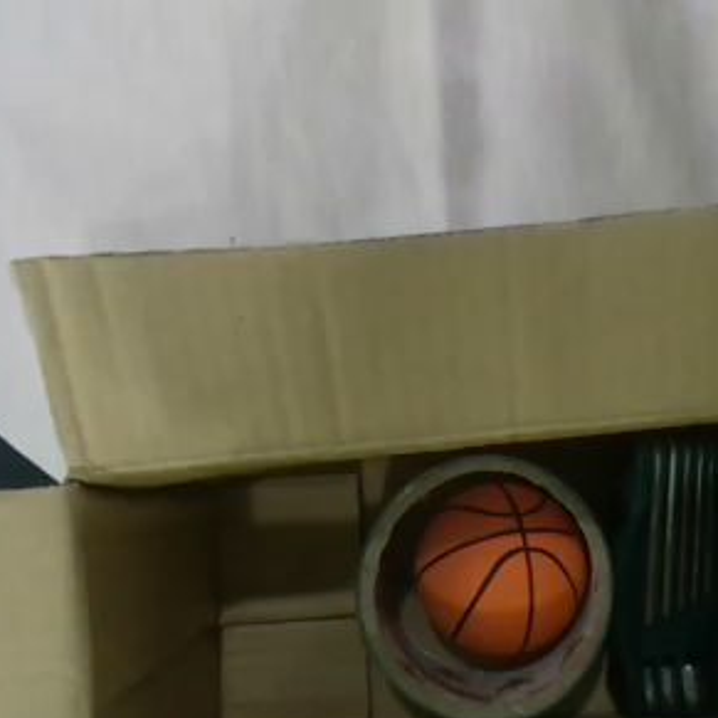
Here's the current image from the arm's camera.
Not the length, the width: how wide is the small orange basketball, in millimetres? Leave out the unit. 58
